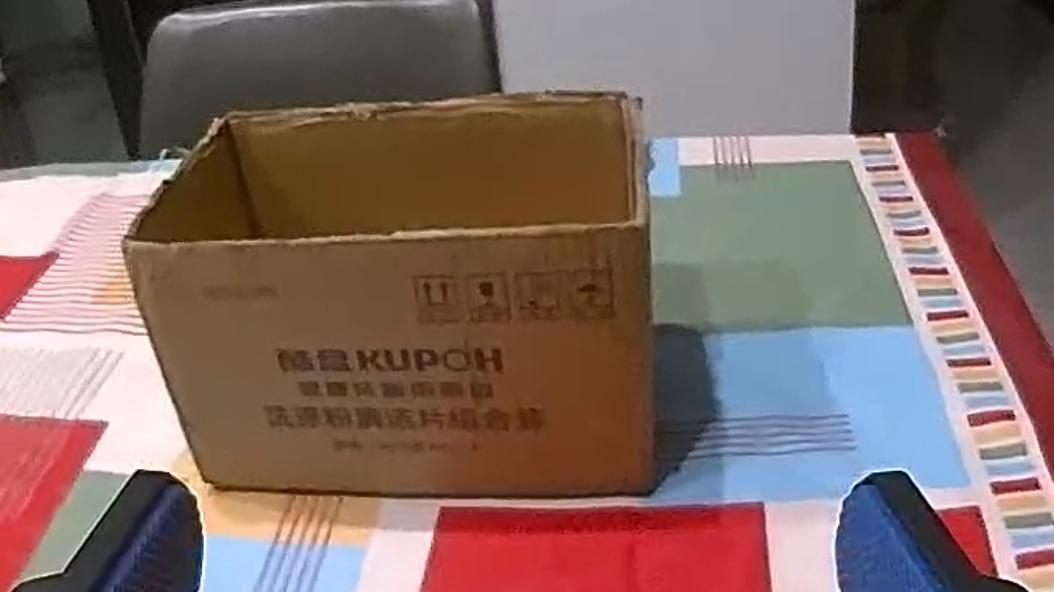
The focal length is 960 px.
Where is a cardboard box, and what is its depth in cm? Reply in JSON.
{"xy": [380, 296], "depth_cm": 39.8}
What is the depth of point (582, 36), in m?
1.56
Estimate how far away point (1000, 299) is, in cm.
54.6
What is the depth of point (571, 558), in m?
0.42
